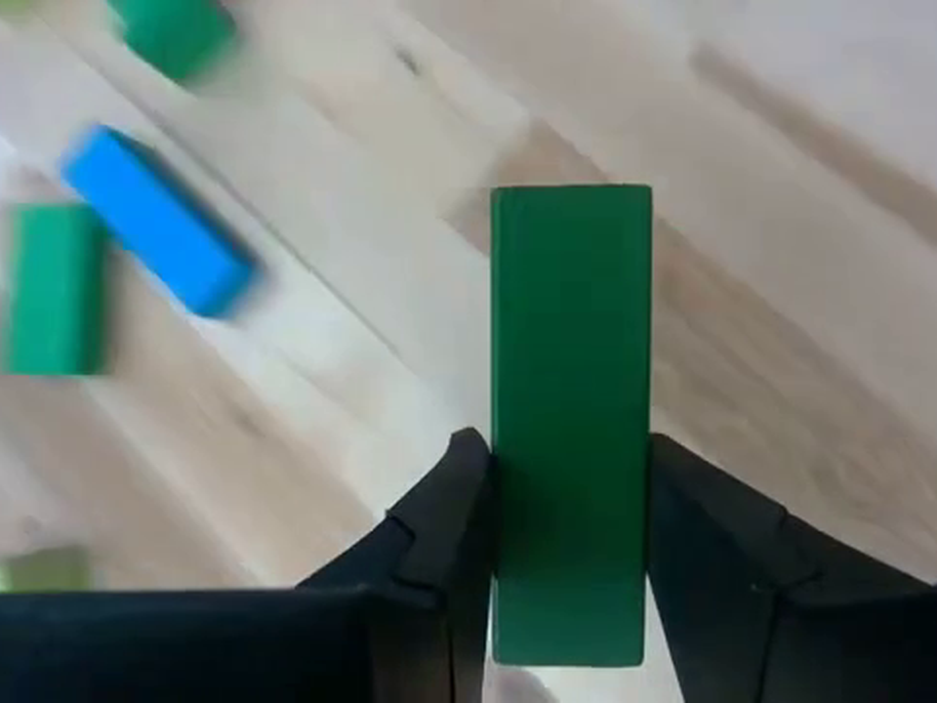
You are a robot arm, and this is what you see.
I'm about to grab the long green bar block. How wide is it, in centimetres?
2.4 centimetres.
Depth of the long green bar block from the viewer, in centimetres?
9.7 centimetres.
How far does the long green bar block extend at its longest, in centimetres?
7.4 centimetres.
